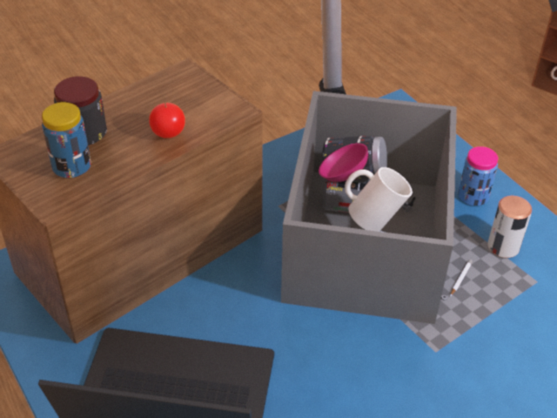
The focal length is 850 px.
(1) What depth would a depth sensor at the camera report for the mug @ (x=378, y=198)?
Solution: 1.59 m
(2) What depth would a depth sensor at the camera report for the bowl @ (x=344, y=162)?
Solution: 1.71 m
(3) What depth would a depth sensor at the camera report for the jar @ (x=65, y=139)?
Solution: 1.38 m
